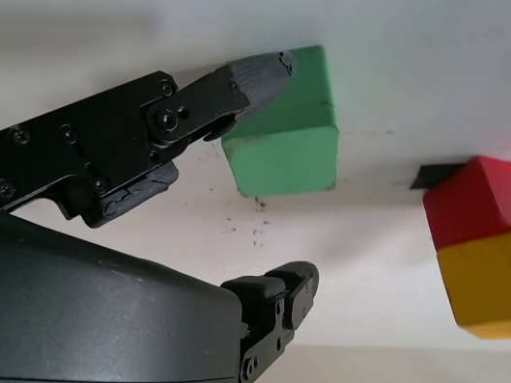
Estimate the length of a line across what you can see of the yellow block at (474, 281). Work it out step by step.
Physical span ≈ 5.1 cm
Edges: (474, 241), (474, 334)
Apparent span = 334 - 241 = 93 px
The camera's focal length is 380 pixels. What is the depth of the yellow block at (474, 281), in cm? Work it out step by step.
Distance from the camera = focal length * physical span / apparent span = 380 * 5.1 / 93 = 20.8 cm
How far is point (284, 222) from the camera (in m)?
0.305
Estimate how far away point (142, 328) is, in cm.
7.1
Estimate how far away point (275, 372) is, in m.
0.678
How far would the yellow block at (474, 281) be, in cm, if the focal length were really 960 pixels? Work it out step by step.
Distance from the camera = focal length * physical span / apparent span = 960 * 5.1 / 93 = 52.6 cm
